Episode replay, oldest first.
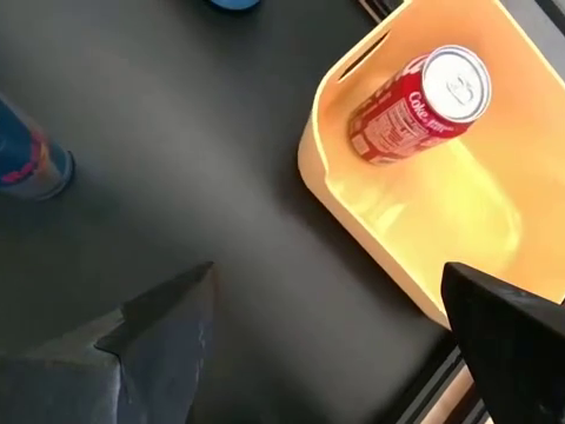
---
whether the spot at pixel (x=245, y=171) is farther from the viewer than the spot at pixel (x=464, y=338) yes
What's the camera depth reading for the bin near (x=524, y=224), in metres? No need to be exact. 0.39m
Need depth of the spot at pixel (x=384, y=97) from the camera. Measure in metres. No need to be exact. 0.29m
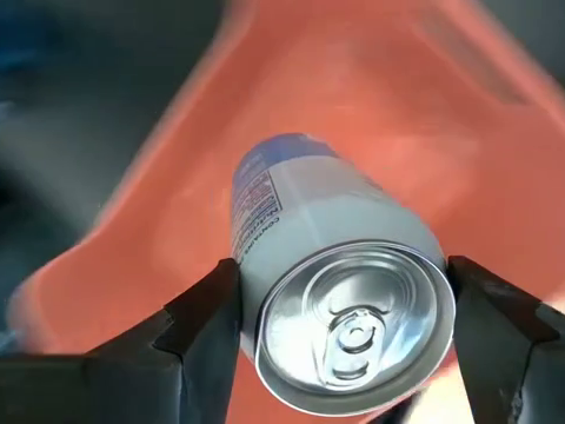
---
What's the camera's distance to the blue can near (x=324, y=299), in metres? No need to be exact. 0.09m
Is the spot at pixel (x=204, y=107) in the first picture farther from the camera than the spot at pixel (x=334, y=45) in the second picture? yes
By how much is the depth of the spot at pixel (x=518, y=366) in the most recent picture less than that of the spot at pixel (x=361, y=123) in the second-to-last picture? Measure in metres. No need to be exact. 0.27m
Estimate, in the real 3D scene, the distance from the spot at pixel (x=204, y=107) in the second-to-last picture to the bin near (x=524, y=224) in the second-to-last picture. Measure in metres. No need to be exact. 0.34m
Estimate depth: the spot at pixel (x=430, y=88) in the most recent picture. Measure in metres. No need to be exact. 0.24m
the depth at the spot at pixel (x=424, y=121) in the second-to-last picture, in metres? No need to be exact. 0.26m
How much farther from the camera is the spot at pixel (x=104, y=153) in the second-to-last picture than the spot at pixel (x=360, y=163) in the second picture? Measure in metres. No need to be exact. 0.06m
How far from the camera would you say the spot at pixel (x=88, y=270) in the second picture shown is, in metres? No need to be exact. 0.25m
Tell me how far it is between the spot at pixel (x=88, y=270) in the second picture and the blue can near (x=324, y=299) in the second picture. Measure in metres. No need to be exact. 0.21m
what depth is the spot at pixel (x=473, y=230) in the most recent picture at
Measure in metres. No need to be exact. 0.25m
